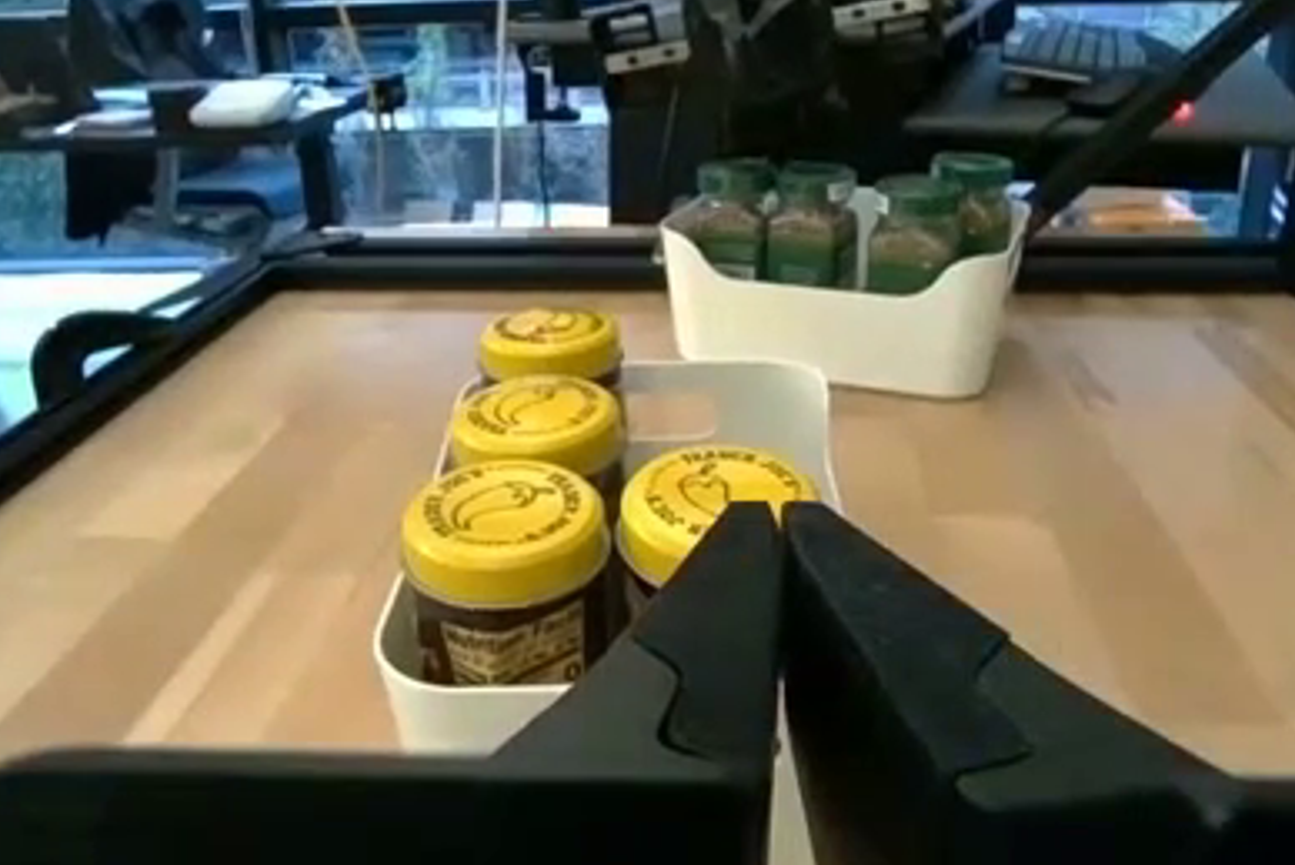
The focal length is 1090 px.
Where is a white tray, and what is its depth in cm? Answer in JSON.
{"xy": [896, 342], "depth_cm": 57.8}
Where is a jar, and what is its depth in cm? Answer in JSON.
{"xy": [505, 522], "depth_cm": 25.6}
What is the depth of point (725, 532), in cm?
9.6
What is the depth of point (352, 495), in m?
0.504
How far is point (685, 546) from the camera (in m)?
0.244
